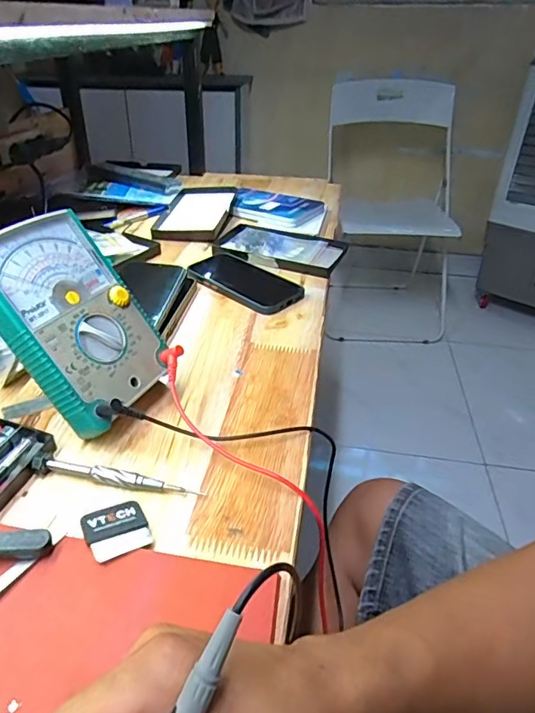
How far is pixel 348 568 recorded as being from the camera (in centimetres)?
54.9

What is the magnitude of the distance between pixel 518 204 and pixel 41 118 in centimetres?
156.5

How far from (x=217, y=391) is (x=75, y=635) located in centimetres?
22.5

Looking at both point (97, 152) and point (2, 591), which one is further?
point (97, 152)

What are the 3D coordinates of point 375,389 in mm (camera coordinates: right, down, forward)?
(347, 105, 1612)

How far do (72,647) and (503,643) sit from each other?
223 mm

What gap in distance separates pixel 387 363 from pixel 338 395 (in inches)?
10.43

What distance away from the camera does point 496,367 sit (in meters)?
1.725

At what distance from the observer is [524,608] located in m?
0.290

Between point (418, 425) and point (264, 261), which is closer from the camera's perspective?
point (264, 261)

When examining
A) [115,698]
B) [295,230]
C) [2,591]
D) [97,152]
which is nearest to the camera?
[115,698]

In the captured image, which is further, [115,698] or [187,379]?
[187,379]

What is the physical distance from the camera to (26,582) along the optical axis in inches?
11.31

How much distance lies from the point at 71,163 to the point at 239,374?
85.2 centimetres

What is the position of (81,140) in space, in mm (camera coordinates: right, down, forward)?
(-419, -487, 1062)

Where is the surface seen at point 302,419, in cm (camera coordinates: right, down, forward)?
(2.9, 5.3, 42.3)

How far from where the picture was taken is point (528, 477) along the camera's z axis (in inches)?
53.07

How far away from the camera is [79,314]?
38.3cm

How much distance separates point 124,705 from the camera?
16.9cm

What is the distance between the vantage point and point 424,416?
5.021 ft

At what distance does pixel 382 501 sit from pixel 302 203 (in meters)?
0.492

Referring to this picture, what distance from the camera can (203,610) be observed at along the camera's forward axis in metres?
0.281

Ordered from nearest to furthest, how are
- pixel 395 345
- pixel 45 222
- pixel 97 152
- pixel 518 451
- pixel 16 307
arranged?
pixel 16 307 < pixel 45 222 < pixel 518 451 < pixel 395 345 < pixel 97 152
